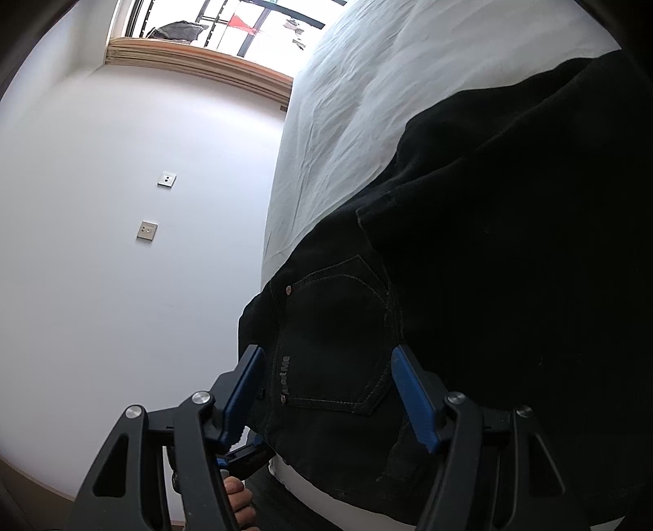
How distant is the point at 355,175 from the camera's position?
0.25 m

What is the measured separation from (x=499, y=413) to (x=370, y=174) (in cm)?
22.2

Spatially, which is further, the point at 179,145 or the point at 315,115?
the point at 179,145

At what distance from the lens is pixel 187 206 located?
1.10m

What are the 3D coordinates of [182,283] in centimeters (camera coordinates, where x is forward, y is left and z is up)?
(97.2, 64.1, -0.6)

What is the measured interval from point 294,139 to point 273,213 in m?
0.18

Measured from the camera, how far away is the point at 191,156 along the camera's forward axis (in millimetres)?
1196

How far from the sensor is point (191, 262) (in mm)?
1027

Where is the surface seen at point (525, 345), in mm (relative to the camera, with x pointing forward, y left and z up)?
(92, -97, -31)

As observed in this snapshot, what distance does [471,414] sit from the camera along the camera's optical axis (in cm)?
6.7

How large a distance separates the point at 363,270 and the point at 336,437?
13.2 cm

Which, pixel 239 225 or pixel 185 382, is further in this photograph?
pixel 239 225

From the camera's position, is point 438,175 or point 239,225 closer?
point 438,175

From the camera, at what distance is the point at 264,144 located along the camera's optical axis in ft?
5.22

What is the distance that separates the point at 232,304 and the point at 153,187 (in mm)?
758

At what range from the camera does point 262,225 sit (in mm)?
1356

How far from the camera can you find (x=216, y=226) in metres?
1.17

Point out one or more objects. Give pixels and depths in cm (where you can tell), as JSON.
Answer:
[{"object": "white wall", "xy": [122, 244], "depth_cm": 83.4}, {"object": "pants", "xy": [489, 244]}]
